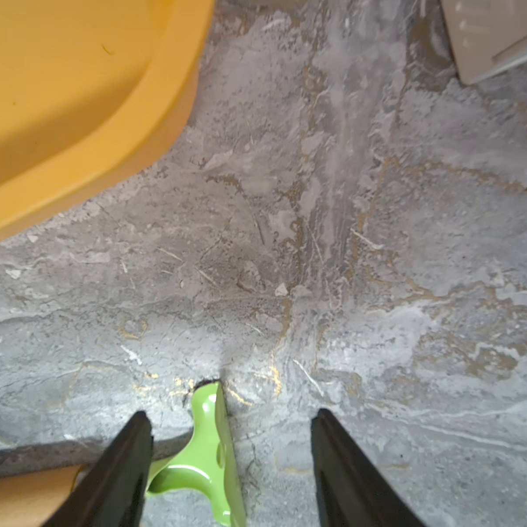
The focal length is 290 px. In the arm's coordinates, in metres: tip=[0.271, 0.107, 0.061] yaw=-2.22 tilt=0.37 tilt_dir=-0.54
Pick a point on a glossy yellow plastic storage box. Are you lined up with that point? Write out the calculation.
Glossy yellow plastic storage box: at (1, 106)
Spot straight below the gripper: (241, 356)
Gap right in the image: about -0.108 m
Gap up in the image: about 0.110 m
Image right, in the arm's axes = (cos(yaw), sin(yaw)) = (cos(-2.22), sin(-2.22)) = (-0.605, -0.797)
Image up, in the arm's axes = (-sin(yaw), cos(yaw)) = (0.797, -0.605)
Move = gap right * image right + gap up * image up = -0.108 * (-0.605, -0.797) + 0.110 * (0.797, -0.605) = (0.153, 0.020) m
Goal = tip + move = (0.271, 0.107) + (0.153, 0.020) = (0.424, 0.127) m
Length of the move = sqrt(0.153^2 + 0.020^2) = 0.154 m
Lined up (within 0.02 m)? 0.154 >= 0.02, so no
